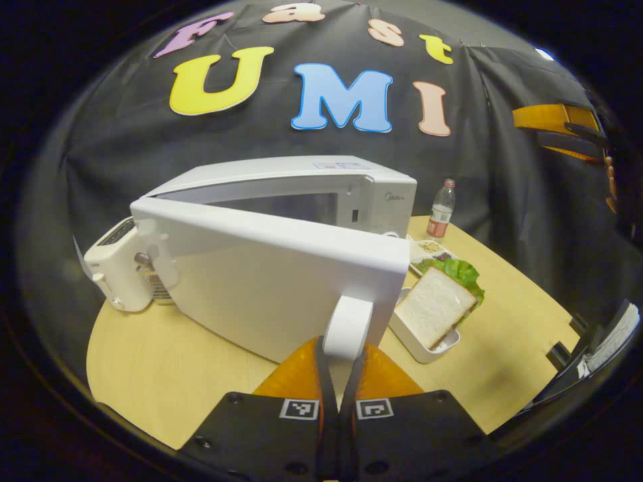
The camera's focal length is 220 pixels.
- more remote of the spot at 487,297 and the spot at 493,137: the spot at 493,137
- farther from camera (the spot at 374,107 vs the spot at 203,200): the spot at 374,107
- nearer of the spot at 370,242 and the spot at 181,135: the spot at 370,242
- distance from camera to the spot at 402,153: 704mm
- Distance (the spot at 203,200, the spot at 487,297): 618mm
